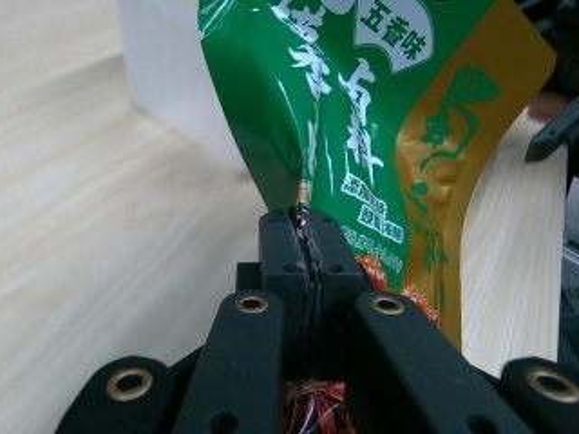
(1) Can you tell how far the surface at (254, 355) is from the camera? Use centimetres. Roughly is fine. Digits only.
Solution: 6
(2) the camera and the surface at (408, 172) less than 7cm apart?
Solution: no
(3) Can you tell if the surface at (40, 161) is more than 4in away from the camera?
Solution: yes
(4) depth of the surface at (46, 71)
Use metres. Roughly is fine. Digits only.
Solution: 0.29
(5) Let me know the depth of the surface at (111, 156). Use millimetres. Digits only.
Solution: 252
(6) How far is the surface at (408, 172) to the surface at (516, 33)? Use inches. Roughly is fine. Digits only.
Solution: 2
